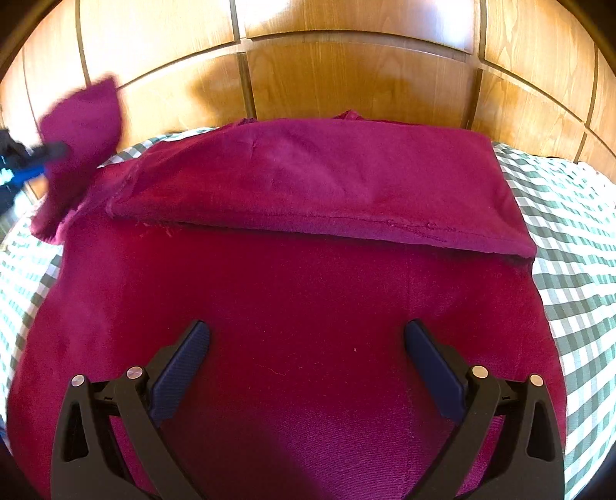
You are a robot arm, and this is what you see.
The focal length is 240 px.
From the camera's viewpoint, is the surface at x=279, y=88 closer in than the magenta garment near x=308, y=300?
no
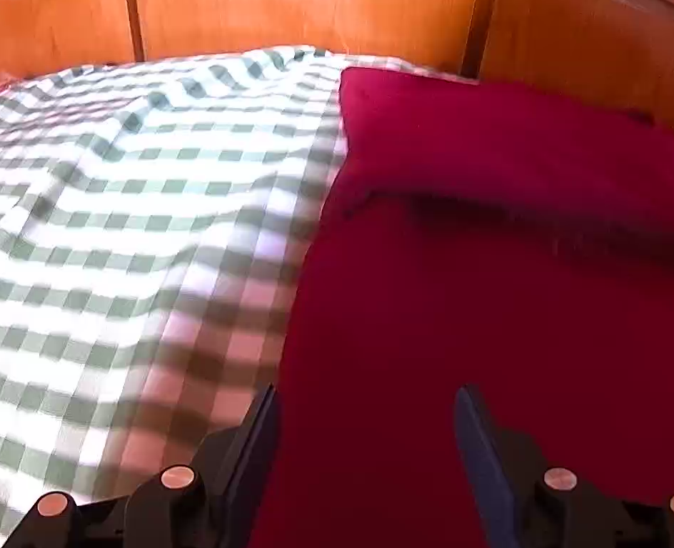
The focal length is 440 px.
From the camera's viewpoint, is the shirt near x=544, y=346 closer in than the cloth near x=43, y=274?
yes
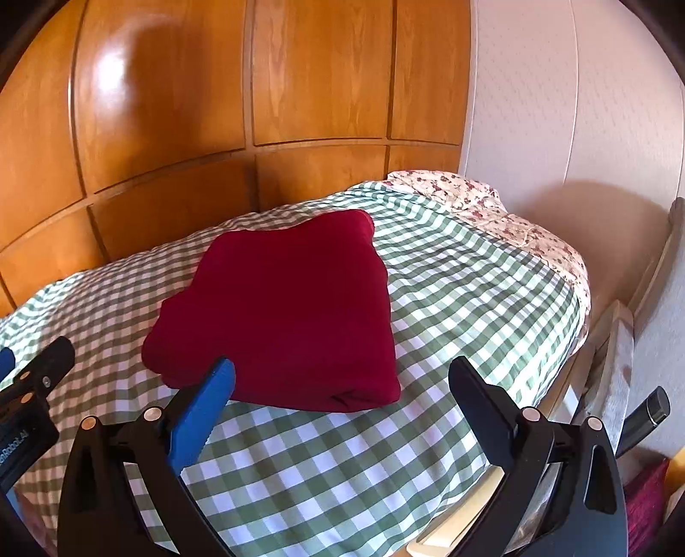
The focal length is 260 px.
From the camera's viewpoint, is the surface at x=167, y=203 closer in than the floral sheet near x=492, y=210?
yes
